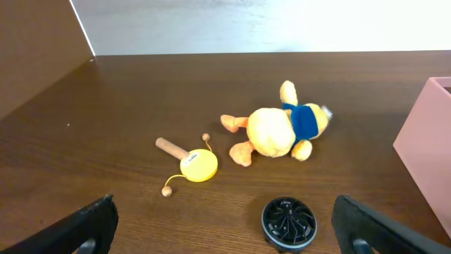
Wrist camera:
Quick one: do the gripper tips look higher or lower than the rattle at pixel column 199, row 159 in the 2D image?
Lower

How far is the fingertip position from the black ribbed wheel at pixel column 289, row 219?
Approx. 14.7 centimetres

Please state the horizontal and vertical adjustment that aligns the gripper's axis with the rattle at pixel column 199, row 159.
Left 3.6 centimetres, then down 10.2 centimetres

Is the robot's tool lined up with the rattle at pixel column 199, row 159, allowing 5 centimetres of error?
No

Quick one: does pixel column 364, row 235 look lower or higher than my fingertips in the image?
Lower

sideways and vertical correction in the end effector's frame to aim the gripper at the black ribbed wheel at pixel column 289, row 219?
Right 6.0 centimetres, then down 10.3 centimetres

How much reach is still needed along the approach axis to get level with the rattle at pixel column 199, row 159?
Approx. 18.7 centimetres

